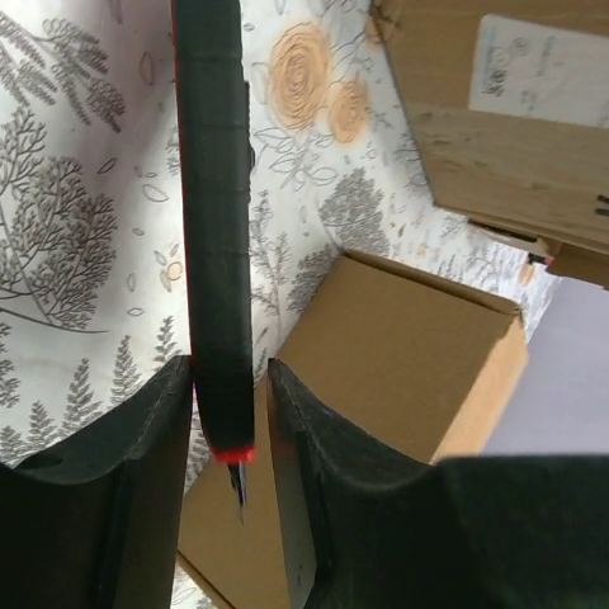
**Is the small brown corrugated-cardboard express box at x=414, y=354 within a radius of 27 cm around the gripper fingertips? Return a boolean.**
True

